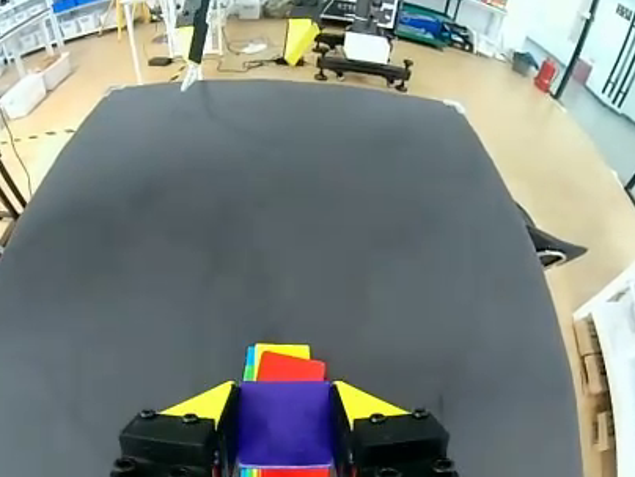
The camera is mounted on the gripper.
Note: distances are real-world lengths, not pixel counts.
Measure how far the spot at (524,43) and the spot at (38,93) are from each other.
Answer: 5.86m.
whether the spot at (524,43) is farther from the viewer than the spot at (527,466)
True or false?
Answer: True.
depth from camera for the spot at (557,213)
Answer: 1.72m.
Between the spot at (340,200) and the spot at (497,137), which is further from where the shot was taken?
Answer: The spot at (497,137).
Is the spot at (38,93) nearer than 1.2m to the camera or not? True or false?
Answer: False.
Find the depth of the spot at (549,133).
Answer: 2.43m.
